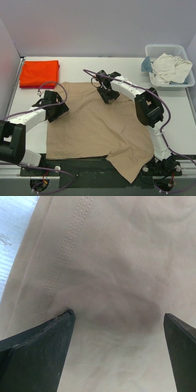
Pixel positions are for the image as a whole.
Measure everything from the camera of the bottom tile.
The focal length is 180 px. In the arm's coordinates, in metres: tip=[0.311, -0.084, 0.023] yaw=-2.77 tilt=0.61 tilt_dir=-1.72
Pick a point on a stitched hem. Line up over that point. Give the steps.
Stitched hem: at (55, 265)
Going straight down, the gripper lands at: (113, 309)
Error right in the image ~ -0.045 m
Error up in the image ~ 0.042 m
Image right, in the arm's axes = (cos(yaw), sin(yaw)) = (cos(-2.77), sin(-2.77)) = (-0.932, -0.363)
Image up, in the arm's axes = (-sin(yaw), cos(yaw)) = (0.363, -0.932)
Move = error right * image right + error up * image up = -0.045 * (-0.932, -0.363) + 0.042 * (0.363, -0.932) = (0.057, -0.023) m
Goal = tip + move = (0.311, -0.084) + (0.057, -0.023) = (0.368, -0.107) m
Length of the move = sqrt(0.057**2 + (-0.023)**2) = 0.061 m
Lined up already (within 0.02 m)? 0.061 >= 0.02, so no
